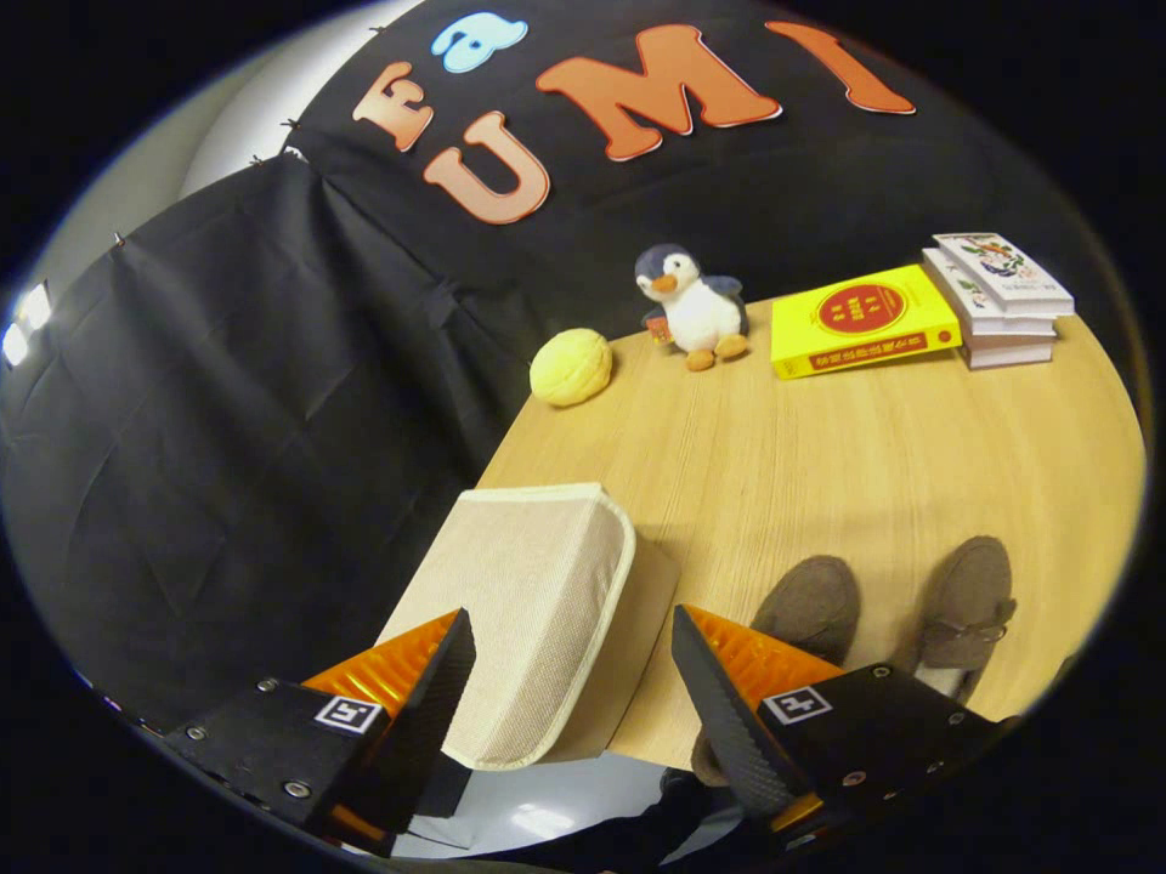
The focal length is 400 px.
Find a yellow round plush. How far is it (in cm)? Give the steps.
Location: (571, 368)
Edge pixels: (531, 387), (612, 347)
Size in the image = √((612 - 531)² + (387 - 347)²) = 90 px
Actual size ≈ 17.1 cm
Distance = focal length · actual size / size in the image = 400 · 17.1 / 90 = 76.0 cm
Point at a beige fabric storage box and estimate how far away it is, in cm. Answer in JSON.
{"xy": [525, 607], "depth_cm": 25.7}
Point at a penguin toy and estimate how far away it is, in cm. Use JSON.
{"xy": [690, 307], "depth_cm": 56.9}
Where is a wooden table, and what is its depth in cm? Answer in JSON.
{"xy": [822, 460], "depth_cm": 37.9}
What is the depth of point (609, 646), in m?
0.284
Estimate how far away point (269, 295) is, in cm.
76.1
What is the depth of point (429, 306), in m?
1.061
